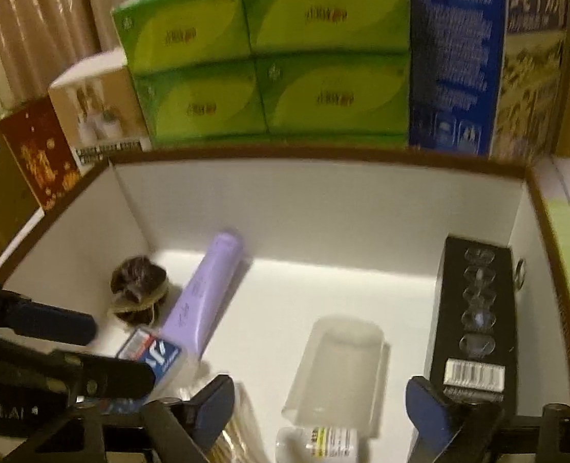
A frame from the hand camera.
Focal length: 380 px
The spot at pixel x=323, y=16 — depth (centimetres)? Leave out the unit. 27.5
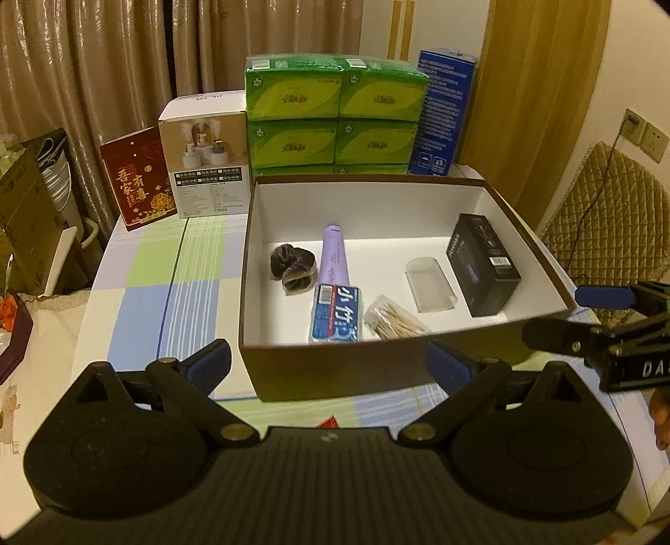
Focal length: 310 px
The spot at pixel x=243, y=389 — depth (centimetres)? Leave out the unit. 30.6
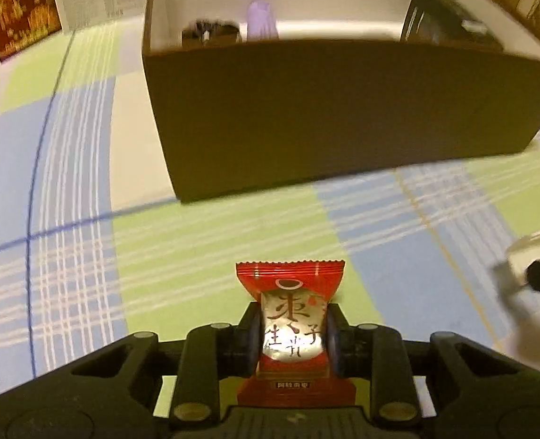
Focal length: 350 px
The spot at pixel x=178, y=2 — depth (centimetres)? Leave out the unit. 32.2
